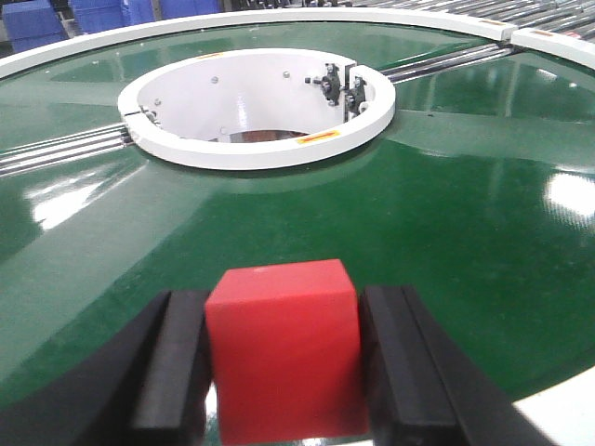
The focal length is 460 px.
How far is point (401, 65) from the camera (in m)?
1.209
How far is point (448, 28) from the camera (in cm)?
145.4
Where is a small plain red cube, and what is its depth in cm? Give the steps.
Pixel: (284, 325)
Edges: (212, 358), (359, 346)
Apparent size = √((359 − 212)² + (358 − 346)²) = 147 px
Actual size ≈ 3.5 cm
Depth = focal length × actual size ÷ apparent size = 460 × 3.5 ÷ 147 = 11.0 cm
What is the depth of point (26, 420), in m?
0.071
